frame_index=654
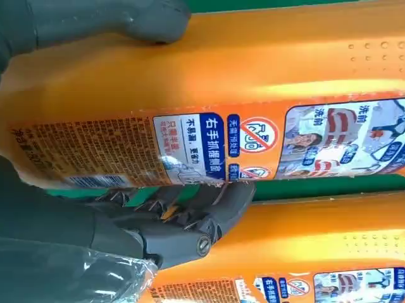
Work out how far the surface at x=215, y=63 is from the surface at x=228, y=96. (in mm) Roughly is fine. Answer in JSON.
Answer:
{"estimate_mm": 13}
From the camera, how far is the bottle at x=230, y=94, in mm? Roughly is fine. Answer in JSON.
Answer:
{"estimate_mm": 104}
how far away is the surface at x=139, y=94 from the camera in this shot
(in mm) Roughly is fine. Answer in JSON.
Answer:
{"estimate_mm": 103}
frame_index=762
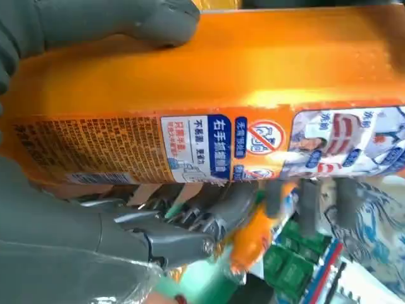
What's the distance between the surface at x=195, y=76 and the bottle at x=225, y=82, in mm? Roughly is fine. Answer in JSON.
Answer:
{"estimate_mm": 11}
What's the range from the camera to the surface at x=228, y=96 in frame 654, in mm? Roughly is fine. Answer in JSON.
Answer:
{"estimate_mm": 104}
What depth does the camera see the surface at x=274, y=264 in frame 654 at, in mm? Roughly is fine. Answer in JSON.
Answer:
{"estimate_mm": 155}
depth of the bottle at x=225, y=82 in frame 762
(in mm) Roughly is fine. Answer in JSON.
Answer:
{"estimate_mm": 102}
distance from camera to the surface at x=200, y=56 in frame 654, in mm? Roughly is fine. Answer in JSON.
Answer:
{"estimate_mm": 100}
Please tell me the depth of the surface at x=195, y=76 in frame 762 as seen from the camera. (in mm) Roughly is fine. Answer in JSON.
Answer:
{"estimate_mm": 103}
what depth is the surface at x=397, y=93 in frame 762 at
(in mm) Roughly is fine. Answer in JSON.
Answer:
{"estimate_mm": 100}
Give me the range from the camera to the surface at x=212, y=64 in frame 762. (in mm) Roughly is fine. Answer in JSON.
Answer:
{"estimate_mm": 104}
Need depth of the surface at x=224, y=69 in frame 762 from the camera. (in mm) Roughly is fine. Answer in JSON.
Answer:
{"estimate_mm": 103}
